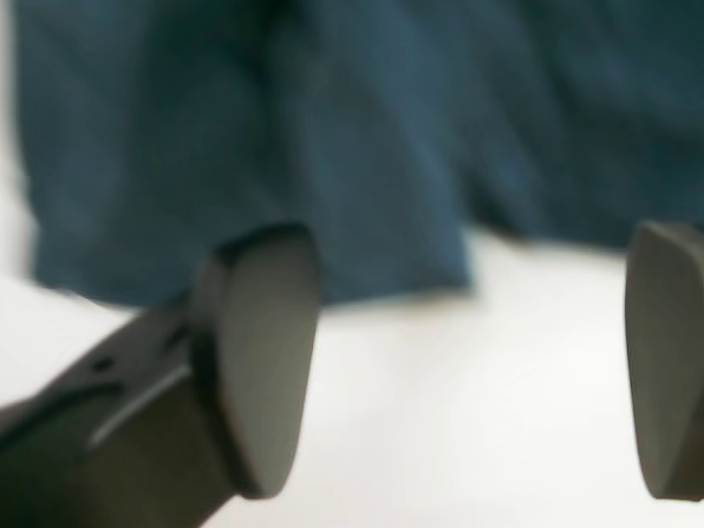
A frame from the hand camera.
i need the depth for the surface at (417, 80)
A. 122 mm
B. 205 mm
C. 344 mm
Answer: B. 205 mm
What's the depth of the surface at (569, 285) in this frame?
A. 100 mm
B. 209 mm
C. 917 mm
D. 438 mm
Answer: B. 209 mm
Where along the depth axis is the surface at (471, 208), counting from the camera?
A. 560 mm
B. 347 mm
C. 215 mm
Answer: C. 215 mm
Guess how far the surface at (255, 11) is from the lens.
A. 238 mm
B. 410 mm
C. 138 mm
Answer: A. 238 mm
